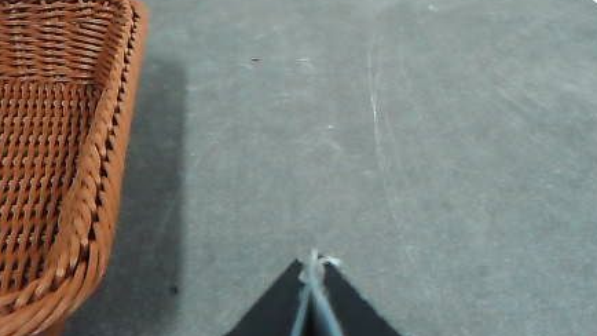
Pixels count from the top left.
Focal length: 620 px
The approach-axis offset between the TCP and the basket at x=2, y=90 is twenty-seven centimetres.
